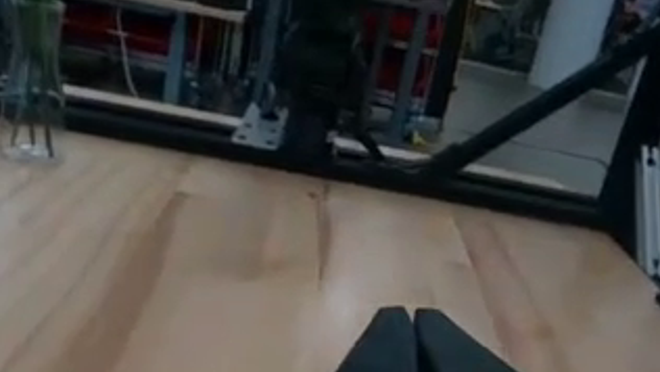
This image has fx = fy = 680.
The distance from the camera to pixel (x=646, y=103) is 0.730 m.
Between pixel (x=272, y=103) and pixel (x=86, y=293), the one closer to the camera is pixel (x=86, y=293).
Relative to the camera, pixel (x=90, y=314) sits at a depth of 0.420 m.
Checking pixel (x=7, y=283) against pixel (x=63, y=195), the farther from the camera turns out to be pixel (x=63, y=195).
Pixel (x=339, y=184) lies at roughly 0.742 m from the camera.
Pixel (x=86, y=293) and pixel (x=339, y=184) are 0.352 m apart.
The segment joining pixel (x=272, y=103) and pixel (x=7, y=283) has a length of 0.514 m.
Measured in 3D, the distance from pixel (x=90, y=314) to pixel (x=63, y=195) is 0.191 m.
